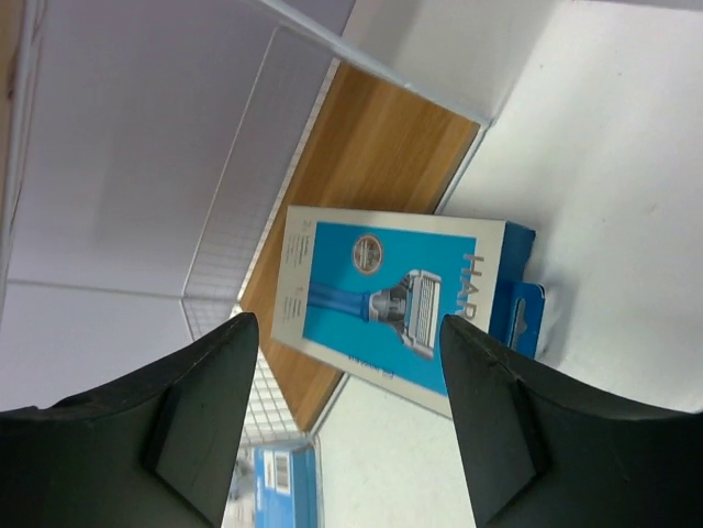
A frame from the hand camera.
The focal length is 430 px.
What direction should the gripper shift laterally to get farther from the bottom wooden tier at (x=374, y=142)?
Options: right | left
left
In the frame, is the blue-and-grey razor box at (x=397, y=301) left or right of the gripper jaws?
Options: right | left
right
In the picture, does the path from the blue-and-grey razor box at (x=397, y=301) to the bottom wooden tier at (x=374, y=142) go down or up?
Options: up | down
up
